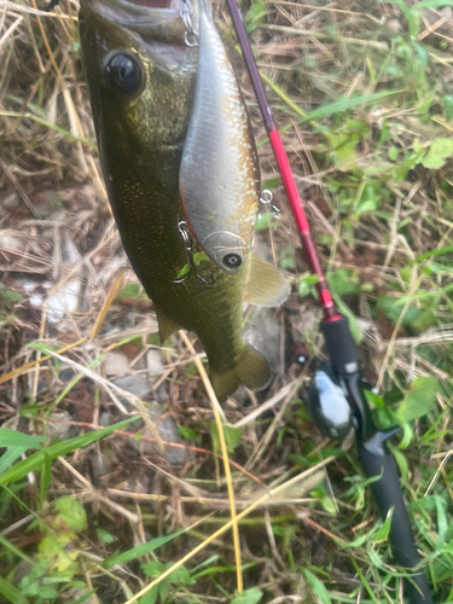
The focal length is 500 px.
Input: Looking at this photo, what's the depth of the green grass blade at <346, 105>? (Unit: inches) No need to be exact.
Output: ~15 inches
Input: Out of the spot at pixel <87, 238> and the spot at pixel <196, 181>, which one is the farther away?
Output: The spot at pixel <87, 238>
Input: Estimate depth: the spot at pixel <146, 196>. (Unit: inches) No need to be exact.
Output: ~10 inches
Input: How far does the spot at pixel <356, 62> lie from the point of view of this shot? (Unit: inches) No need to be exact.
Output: ~17 inches
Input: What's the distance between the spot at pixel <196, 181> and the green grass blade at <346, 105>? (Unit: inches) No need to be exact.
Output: ~8 inches
